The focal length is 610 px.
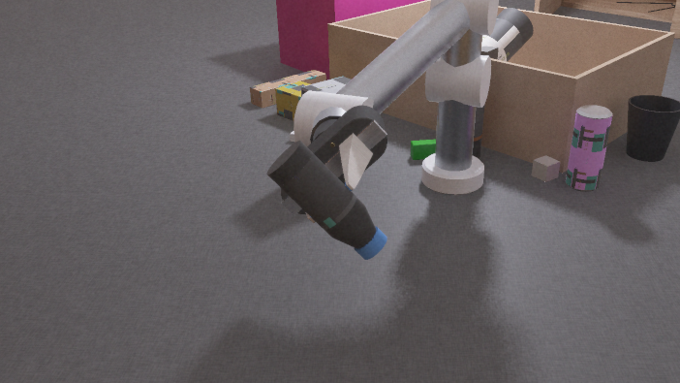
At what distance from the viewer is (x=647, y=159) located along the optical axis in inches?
42.64

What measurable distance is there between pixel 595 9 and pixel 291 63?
3.945ft

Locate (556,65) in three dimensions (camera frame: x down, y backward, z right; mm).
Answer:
(-296, -1415, 508)

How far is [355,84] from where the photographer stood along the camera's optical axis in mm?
799

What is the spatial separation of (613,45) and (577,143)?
1.523ft

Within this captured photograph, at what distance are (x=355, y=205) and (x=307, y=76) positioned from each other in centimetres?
95.9

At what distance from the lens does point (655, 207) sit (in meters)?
0.943

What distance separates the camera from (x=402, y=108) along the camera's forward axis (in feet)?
4.214

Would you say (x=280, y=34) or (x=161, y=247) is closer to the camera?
(x=161, y=247)

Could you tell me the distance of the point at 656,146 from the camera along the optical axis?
3.497 ft

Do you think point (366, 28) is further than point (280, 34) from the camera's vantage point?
No

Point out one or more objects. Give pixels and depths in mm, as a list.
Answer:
- bottle (326, 200): 531 mm
- cup (651, 126): 1047 mm
- block (545, 169): 1017 mm

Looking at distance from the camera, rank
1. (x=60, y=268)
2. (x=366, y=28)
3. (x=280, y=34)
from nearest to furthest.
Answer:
(x=60, y=268), (x=366, y=28), (x=280, y=34)

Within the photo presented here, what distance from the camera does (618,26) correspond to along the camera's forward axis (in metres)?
1.280

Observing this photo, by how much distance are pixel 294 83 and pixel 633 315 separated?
849mm

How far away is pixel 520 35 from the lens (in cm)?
130.7

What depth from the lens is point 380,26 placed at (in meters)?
1.471

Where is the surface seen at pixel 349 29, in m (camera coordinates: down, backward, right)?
(-0.355, -1.320, 0.020)
